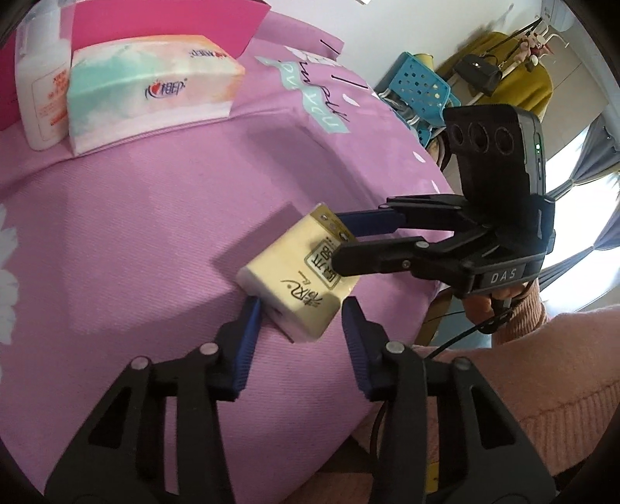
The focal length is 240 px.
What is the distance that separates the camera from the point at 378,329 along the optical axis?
0.090 meters

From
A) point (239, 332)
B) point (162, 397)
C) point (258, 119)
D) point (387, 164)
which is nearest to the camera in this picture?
point (162, 397)

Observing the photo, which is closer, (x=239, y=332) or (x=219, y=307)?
(x=239, y=332)

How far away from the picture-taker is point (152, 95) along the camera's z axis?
0.100 meters

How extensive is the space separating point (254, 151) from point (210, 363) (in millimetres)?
156

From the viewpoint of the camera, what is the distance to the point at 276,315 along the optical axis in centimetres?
11.8

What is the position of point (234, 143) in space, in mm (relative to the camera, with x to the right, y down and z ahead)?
(-53, -78, 169)

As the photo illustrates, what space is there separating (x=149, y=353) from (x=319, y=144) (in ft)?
0.738

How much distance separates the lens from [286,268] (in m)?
0.118

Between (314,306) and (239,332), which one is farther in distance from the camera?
(314,306)

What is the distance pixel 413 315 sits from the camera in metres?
0.192

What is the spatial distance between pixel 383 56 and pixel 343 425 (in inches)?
34.32

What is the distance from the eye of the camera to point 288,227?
0.535 ft

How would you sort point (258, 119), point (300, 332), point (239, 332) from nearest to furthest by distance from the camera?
point (239, 332), point (300, 332), point (258, 119)

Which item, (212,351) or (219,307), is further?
(219,307)

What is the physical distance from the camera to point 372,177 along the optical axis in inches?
9.90

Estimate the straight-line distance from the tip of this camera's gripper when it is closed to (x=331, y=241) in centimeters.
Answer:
4.1

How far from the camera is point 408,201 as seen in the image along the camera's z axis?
16.3 cm

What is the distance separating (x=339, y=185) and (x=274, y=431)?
0.200 metres

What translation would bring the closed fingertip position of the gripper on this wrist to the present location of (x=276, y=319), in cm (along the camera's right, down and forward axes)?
(-1.3, 0.5, -1.0)

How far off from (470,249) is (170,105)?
0.654 ft

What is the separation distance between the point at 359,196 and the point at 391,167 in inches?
4.31

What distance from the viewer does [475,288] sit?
3.63 inches

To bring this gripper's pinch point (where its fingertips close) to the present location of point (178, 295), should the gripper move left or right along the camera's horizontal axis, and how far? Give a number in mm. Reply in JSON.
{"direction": "left", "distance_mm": 62}

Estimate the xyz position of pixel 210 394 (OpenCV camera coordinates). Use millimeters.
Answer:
(-28, 46, 57)

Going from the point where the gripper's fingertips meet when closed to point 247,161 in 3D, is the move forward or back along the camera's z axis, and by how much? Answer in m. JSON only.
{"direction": "forward", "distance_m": 0.038}

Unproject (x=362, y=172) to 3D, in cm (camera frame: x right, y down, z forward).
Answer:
(6.6, -7.8, 24.4)
